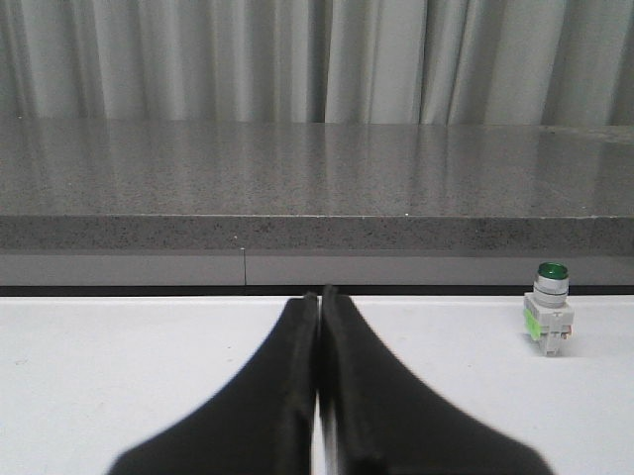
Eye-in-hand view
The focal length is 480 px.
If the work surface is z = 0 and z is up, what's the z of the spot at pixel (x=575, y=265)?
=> 4 centimeters
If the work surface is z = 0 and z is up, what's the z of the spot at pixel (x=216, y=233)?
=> 8 centimeters
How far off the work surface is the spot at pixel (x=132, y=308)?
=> 0 centimeters
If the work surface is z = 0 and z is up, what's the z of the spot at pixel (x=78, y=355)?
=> 0 centimeters
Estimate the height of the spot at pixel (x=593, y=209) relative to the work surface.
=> 10 centimeters
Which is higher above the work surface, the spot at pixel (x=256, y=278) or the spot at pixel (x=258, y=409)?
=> the spot at pixel (x=258, y=409)
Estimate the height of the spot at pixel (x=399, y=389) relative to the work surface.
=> 22 centimeters
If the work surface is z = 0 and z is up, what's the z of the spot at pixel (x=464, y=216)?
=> 9 centimeters
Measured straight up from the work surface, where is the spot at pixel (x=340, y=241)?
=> 7 centimeters
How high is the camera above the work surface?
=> 27 centimeters
